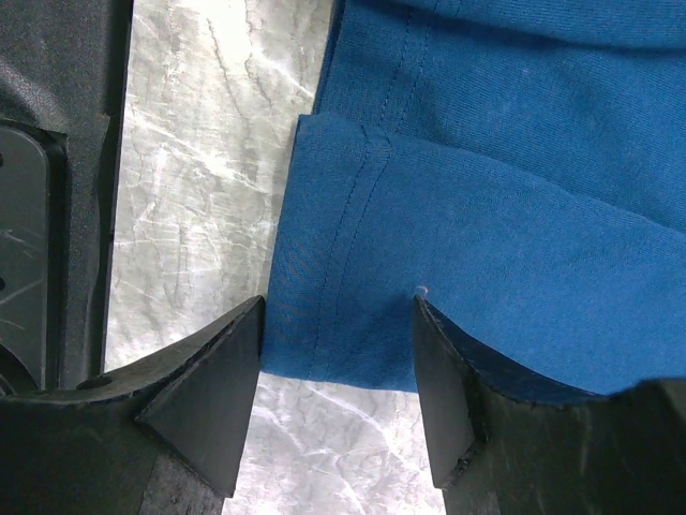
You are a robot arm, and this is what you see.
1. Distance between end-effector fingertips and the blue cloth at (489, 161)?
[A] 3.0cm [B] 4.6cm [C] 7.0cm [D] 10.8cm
[C]
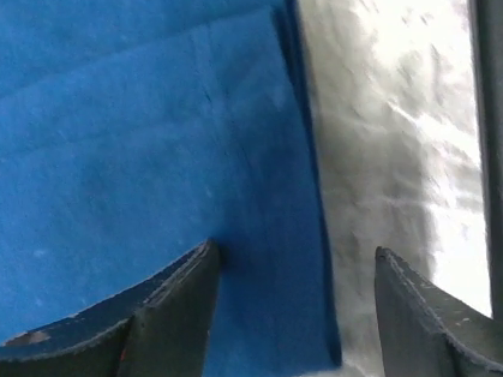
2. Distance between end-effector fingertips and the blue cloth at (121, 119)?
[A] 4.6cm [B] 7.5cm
[B]
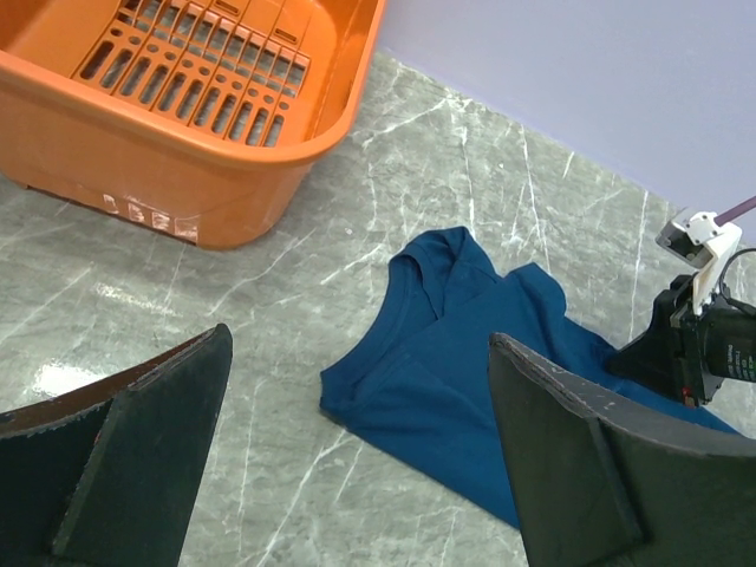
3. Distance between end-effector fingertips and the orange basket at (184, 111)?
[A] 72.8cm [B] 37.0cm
[B]
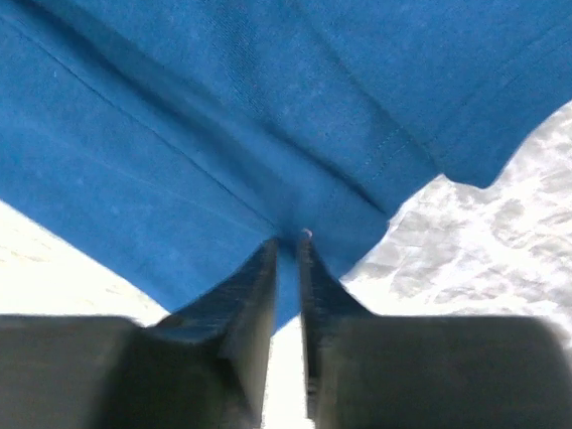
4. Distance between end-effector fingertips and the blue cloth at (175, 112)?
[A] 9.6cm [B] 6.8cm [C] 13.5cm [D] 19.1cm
[B]
